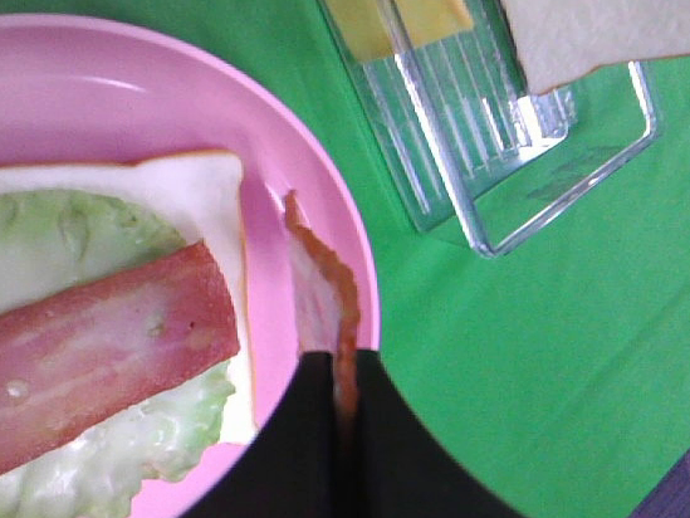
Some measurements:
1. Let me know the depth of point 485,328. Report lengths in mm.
320 mm.
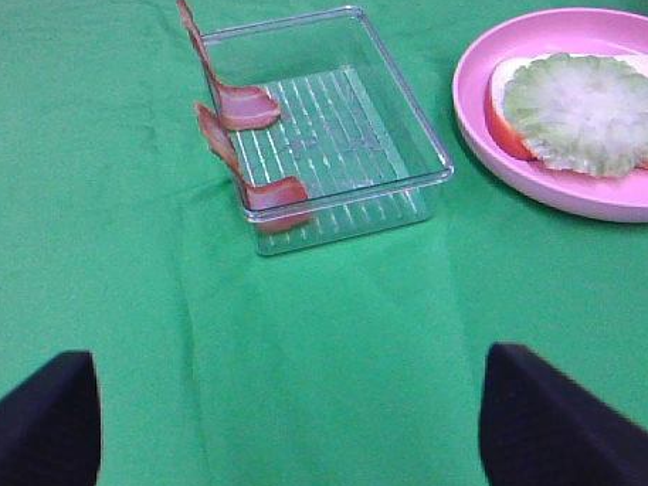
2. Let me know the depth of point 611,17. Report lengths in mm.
557 mm.
